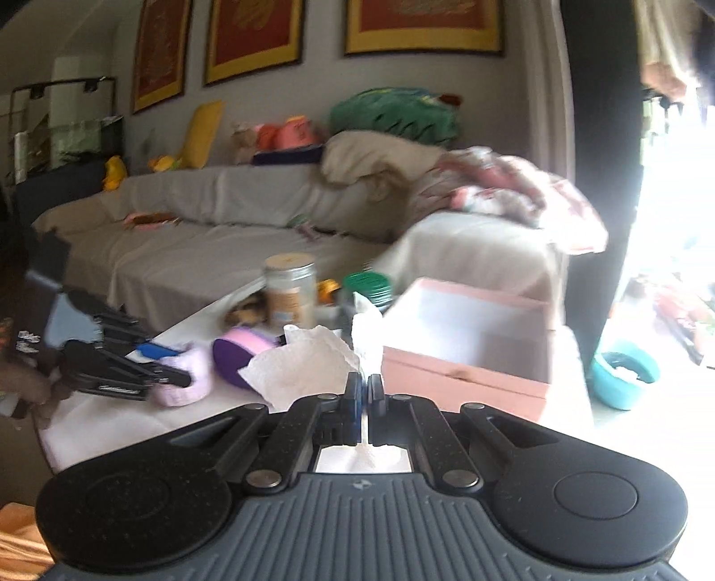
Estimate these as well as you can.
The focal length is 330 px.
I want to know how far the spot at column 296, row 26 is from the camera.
I'd say 1.191 metres.
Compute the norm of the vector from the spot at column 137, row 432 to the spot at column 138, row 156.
Looks like 2.443 metres.
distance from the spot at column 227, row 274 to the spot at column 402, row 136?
Roughly 0.724 metres.
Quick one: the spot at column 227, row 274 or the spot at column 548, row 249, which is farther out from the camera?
I think the spot at column 227, row 274.
